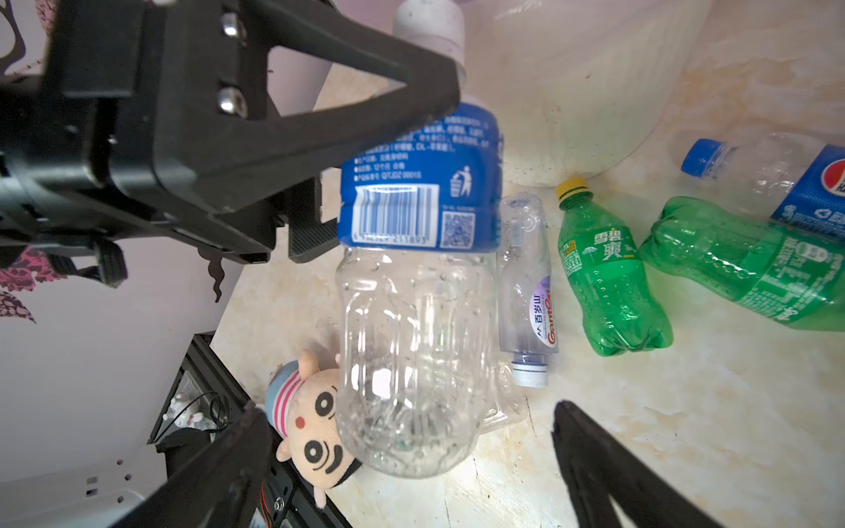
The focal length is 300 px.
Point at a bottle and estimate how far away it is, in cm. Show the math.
Location: (626, 323)
Edge pixels: (564, 182), (637, 351)
Apparent span = √((637 - 564)² + (351 - 182)²) = 184 px
Real span ≈ 16.0 cm
Depth = focal length · real span / apparent span = 300 · 16.0 / 184 = 26.1 cm
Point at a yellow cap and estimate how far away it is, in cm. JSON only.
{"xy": [573, 185], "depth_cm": 30.4}
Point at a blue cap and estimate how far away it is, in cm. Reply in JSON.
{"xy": [705, 147], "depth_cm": 26.2}
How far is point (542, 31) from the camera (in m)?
0.150
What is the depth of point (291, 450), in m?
0.331
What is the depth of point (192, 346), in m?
0.643
